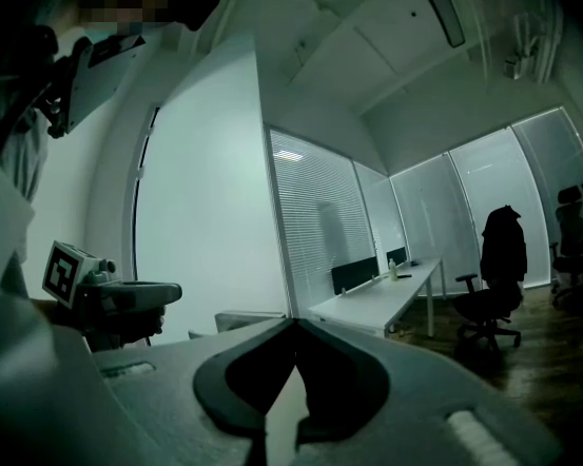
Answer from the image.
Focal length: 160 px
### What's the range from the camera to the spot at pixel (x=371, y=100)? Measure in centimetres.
230.3 cm.

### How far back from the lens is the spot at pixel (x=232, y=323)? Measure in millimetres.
252 mm.

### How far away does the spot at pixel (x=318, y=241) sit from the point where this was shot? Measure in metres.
1.304 m.

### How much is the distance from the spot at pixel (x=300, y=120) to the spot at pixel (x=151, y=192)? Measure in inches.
61.5 in.

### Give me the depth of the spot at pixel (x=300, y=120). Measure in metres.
1.521 m.

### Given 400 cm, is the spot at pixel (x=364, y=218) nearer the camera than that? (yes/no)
Yes.

